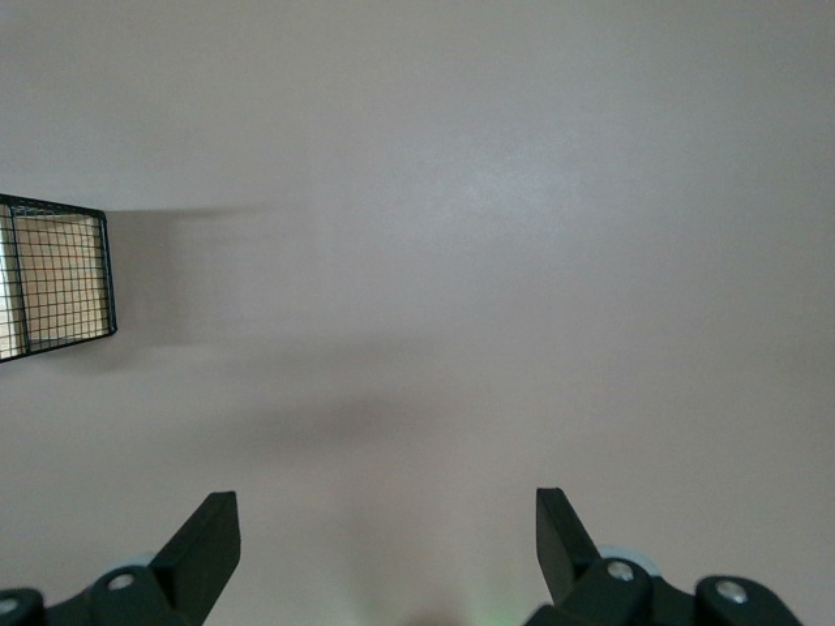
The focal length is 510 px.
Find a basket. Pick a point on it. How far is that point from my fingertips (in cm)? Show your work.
Where the fingertips would meet: at (387, 498), depth ~ 16.4 cm
Basket: at (58, 277), depth ~ 55.7 cm
Forward = object depth - fingertip depth = 55.7 - 16.4 = 39.3 cm
Right of the fingertips ~ -39.3 cm
Down from the fingertips ~ -10.2 cm
Straight-line distance = sqrt(forward**2 + right**2 + down**2) = sqrt(39.3**2 + (-39.3)**2 + (-10.2)**2) = 56.5 cm
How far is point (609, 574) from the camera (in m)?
0.10
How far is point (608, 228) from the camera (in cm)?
62.4
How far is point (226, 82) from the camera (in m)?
0.61
